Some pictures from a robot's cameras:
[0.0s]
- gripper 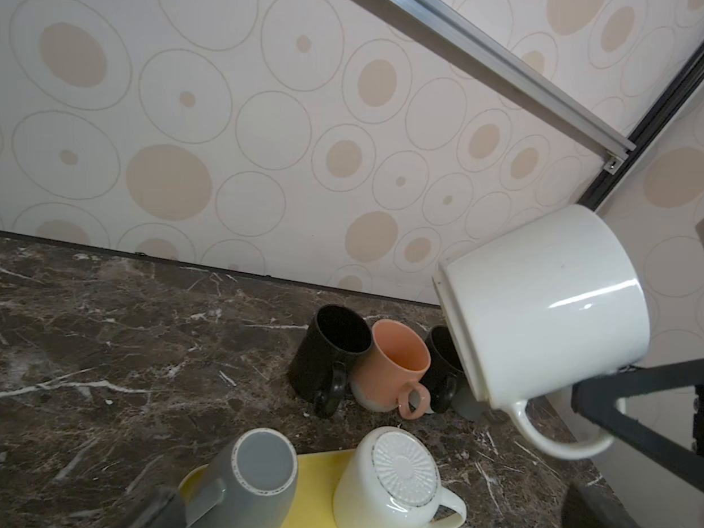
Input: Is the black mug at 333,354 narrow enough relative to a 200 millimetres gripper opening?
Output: yes
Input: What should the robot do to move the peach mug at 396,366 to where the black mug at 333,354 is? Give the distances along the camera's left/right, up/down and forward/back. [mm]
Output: left by 75 millimetres, up by 17 millimetres, back by 28 millimetres
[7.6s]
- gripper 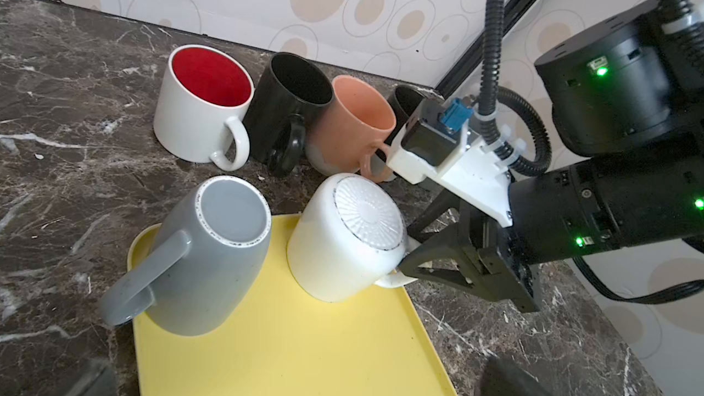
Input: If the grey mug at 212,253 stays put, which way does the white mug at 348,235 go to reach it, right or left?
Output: left
